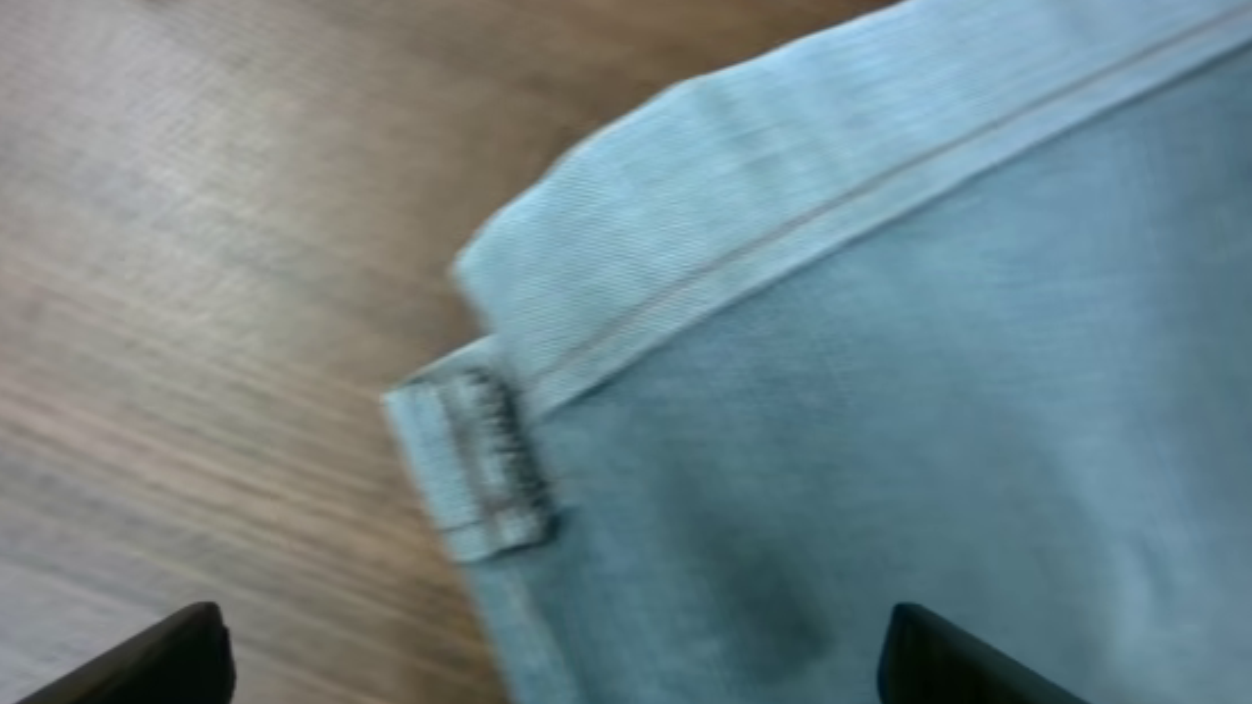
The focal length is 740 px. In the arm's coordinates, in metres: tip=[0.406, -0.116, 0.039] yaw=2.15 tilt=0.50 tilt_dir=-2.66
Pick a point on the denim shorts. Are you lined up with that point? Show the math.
Denim shorts: at (871, 371)
Where the gripper would land: (543, 569)
Error right in the image ≈ 0.061 m
Error up in the image ≈ 0.038 m
Image right, in the arm's axes = (cos(yaw), sin(yaw)) = (cos(2.15), sin(2.15)) = (-0.547, 0.837)
Image up, in the arm's axes = (-sin(yaw), cos(yaw)) = (-0.837, -0.547)
Move = error right · image right + error up · image up = 0.061 · (-0.547, 0.837) + 0.038 · (-0.837, -0.547) = (-0.065, 0.030) m
New position = tip + move = (0.406, -0.116) + (-0.065, 0.030) = (0.341, -0.086) m
Distance to move = √((-0.065)² + 0.030²) = 0.072 m
Lined up (within 0.02 m)? 0.072 ≥ 0.02, so no
